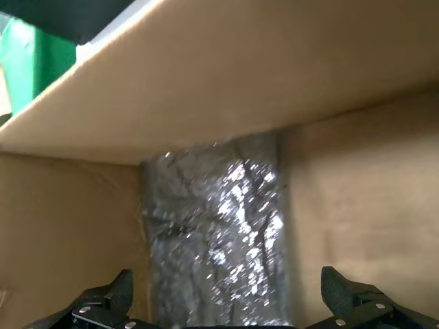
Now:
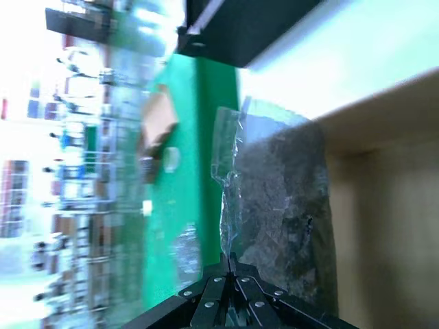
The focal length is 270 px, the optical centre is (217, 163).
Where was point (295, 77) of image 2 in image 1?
hidden
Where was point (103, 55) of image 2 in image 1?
out of view
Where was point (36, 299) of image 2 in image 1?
out of view
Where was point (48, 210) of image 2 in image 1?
out of view
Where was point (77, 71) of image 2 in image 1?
out of view
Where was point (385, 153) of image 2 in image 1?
[214, 154]
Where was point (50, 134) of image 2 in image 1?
out of view
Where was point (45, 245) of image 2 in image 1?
out of view
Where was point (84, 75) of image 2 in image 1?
out of view
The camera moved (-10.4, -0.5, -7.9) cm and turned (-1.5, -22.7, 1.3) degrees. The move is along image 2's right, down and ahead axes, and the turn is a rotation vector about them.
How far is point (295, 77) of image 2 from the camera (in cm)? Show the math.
Same point in image 1: hidden, so can't triangulate
Estimated depth ~ 47.4 cm
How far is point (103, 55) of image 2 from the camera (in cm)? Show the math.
Same point in image 1: out of view, so can't triangulate
Estimated depth ~ 737.7 cm
